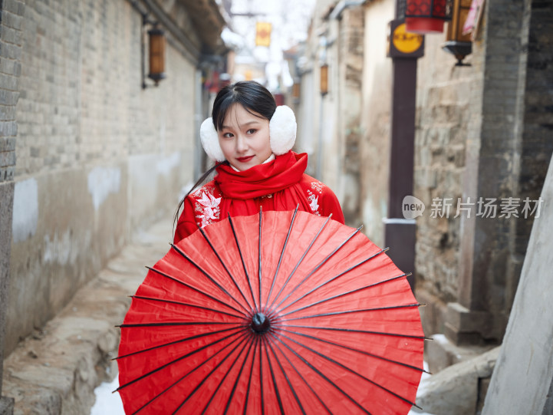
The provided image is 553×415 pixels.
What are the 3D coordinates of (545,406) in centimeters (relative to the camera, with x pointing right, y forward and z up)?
(111, 262, -83)

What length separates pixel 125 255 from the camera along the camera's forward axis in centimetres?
792

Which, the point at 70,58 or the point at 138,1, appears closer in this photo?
the point at 70,58

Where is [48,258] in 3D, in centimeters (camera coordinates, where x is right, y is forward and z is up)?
(-180, 493, -40)

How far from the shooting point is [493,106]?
5.45 metres

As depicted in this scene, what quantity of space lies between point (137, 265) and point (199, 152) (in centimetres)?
1039

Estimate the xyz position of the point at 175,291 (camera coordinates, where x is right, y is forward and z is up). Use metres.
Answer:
(-0.34, 2.07, -0.28)

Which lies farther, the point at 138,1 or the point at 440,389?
the point at 138,1

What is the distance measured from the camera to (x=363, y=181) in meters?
11.8

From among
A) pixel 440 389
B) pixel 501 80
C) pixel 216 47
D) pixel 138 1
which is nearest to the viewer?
pixel 440 389

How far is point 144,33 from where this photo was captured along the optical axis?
9334 mm

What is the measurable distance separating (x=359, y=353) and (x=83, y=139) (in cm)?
474

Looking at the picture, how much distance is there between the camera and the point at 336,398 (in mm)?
1896

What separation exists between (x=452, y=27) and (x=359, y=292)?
431 centimetres

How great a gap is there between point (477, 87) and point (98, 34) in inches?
153

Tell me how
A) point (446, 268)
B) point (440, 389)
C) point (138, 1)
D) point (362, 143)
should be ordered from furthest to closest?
point (362, 143) → point (138, 1) → point (446, 268) → point (440, 389)

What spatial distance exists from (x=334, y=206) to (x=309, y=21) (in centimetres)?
1923

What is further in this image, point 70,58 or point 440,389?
point 70,58

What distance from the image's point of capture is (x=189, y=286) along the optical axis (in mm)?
2060

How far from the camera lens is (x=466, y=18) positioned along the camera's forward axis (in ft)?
18.8

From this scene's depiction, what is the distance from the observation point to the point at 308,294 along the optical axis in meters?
2.01

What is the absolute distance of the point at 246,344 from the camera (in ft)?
6.26

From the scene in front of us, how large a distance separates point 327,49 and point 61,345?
11548 millimetres
